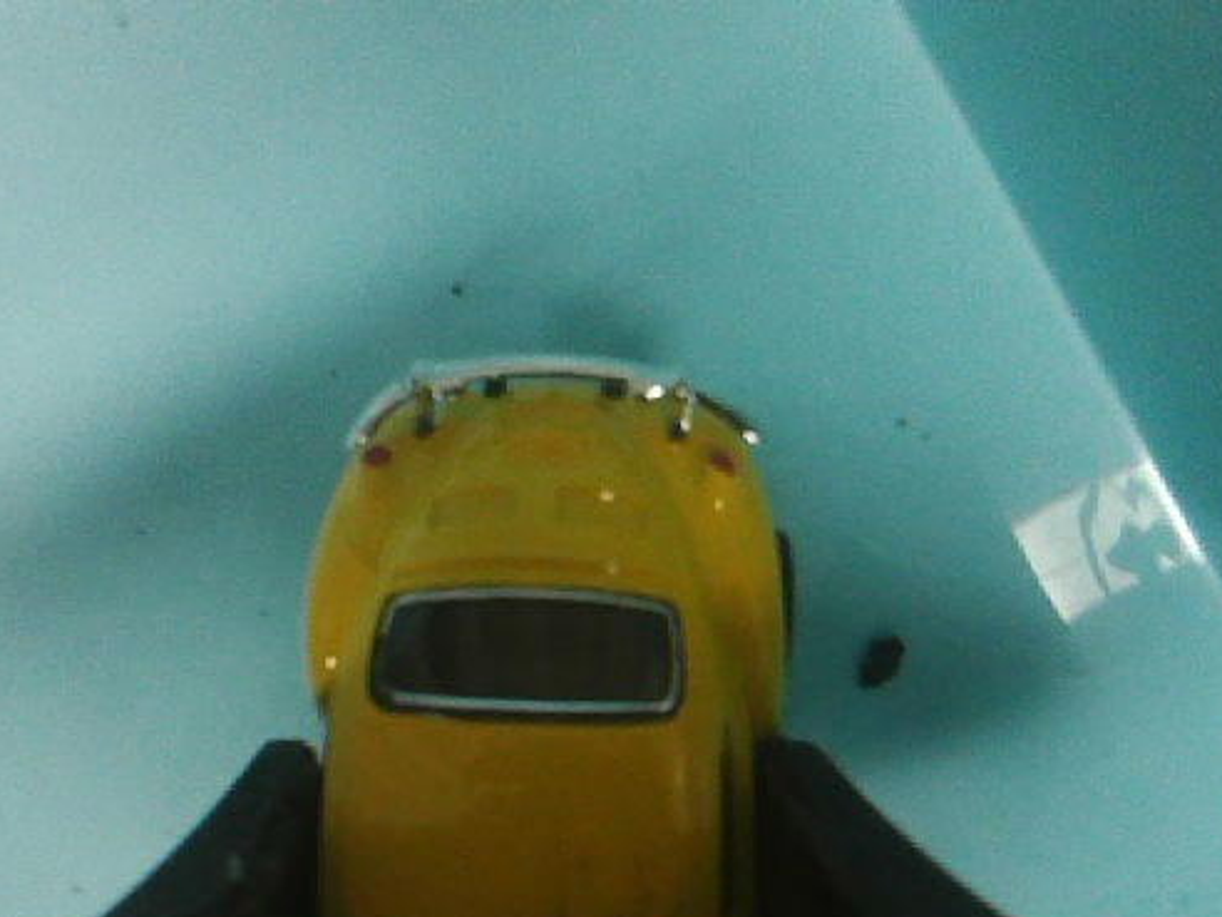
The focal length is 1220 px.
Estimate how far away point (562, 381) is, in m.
0.121
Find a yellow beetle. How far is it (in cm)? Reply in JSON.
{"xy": [547, 597], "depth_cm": 10.1}
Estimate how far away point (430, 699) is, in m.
0.099
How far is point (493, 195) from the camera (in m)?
0.152
